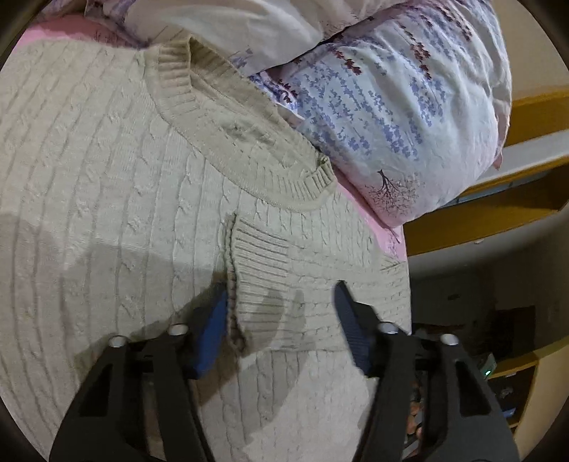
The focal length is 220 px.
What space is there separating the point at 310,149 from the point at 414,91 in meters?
0.137

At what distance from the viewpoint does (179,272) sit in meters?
0.098

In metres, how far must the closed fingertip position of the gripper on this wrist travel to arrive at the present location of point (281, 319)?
0.028

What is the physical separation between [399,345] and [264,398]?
9.8cm

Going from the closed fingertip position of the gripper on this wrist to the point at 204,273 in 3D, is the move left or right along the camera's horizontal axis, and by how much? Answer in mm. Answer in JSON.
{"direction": "left", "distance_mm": 41}

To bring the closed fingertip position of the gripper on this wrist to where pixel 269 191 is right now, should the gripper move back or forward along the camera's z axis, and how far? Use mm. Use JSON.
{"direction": "forward", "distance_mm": 35}

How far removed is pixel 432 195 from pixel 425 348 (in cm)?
31.9

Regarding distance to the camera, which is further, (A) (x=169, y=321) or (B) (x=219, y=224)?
(B) (x=219, y=224)

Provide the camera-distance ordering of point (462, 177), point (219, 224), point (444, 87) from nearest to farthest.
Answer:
point (219, 224)
point (444, 87)
point (462, 177)

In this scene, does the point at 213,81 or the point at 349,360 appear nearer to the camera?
the point at 213,81

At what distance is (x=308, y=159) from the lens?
0.717ft

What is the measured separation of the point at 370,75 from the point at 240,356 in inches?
10.00

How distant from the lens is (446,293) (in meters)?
2.741

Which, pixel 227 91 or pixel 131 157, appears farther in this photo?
pixel 227 91

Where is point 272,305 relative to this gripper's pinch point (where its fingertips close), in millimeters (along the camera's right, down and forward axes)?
(-7, 14, 9)

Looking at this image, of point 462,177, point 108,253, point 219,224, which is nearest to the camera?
point 108,253

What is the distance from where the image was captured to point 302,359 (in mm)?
146

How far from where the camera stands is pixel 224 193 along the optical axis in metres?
0.132

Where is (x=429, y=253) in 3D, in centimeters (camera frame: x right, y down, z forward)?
(112.9, 17.3, 142.0)

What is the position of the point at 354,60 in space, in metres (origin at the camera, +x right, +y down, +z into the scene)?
(0.068, -0.164, 0.155)

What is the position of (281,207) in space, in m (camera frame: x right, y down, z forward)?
(-0.001, -0.019, 0.172)

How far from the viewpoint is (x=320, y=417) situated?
0.142m

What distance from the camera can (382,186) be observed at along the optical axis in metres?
0.278

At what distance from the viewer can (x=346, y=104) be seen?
0.602ft

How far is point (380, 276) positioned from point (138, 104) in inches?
13.85

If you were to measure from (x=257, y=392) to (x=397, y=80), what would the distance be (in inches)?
11.32

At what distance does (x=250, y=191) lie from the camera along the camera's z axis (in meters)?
0.150
